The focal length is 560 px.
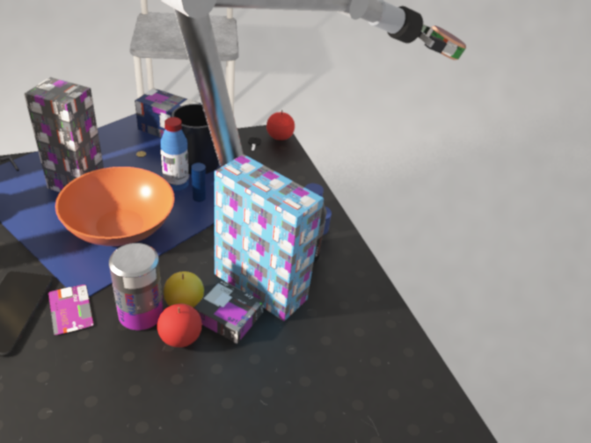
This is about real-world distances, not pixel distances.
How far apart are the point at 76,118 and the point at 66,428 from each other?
0.499 metres

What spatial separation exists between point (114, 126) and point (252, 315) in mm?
622

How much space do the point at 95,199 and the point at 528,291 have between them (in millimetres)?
1641

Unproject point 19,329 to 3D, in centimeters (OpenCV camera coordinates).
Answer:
(-39.5, 15.4, 79.7)

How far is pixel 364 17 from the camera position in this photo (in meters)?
1.015

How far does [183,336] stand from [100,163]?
43.4cm

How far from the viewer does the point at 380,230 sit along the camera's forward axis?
87.88 inches

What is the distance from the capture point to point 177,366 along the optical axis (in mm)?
783

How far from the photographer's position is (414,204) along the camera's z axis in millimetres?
2384

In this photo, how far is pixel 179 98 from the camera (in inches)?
47.18

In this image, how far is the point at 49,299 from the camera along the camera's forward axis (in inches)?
33.37

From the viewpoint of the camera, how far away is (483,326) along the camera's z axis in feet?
6.244

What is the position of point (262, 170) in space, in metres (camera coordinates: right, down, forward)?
(-0.047, -0.073, 0.796)

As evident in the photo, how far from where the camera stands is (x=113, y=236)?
0.959 meters

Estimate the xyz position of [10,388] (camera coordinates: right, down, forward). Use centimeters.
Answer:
(-37.7, 22.1, 73.5)

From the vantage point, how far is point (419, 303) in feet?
6.415

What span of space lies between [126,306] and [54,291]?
0.153 m

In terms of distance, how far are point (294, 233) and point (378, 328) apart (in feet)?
0.781
